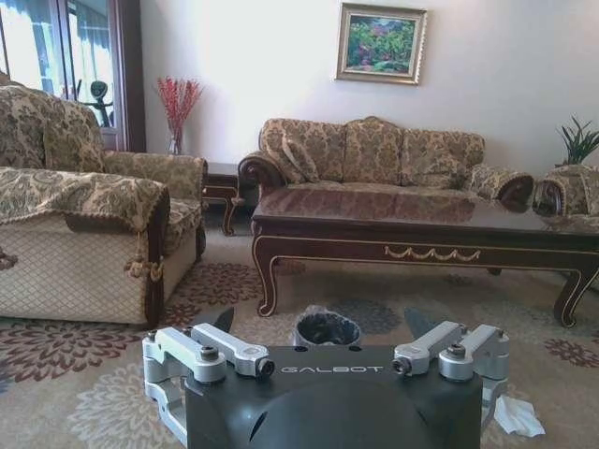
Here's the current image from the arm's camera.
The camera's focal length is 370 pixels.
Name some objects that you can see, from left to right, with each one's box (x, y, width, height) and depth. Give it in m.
floral sofa: [0, 82, 207, 244]; 1.373 m
floral cushion: [0, 167, 168, 65]; 1.269 m
floral cushion: [0, 85, 51, 83]; 1.597 m
floral cushion: [43, 102, 61, 71]; 1.801 m
floral cushion: [104, 152, 103, 49]; 2.197 m
red flower branch: [157, 77, 45, 72]; 3.319 m
floral cushion: [164, 198, 37, 58]; 1.836 m
wooden side table: [204, 162, 40, 75]; 2.871 m
floral sofa: [239, 117, 295, 91]; 3.337 m
dark wooden coffee table: [253, 188, 346, 138]; 1.652 m
floral cushion: [259, 119, 86, 63]; 3.295 m
floral cushion: [282, 135, 38, 47]; 2.848 m
trash bin: [292, 306, 69, 40]; 1.317 m
framed painting: [336, 3, 92, 82]; 3.377 m
floral cushion: [343, 117, 59, 67]; 3.334 m
floral cushion: [401, 129, 84, 60]; 3.208 m
white crumpled tissue: [494, 395, 52, 42]; 1.217 m
green potted plant: [560, 116, 39, 50]; 3.448 m

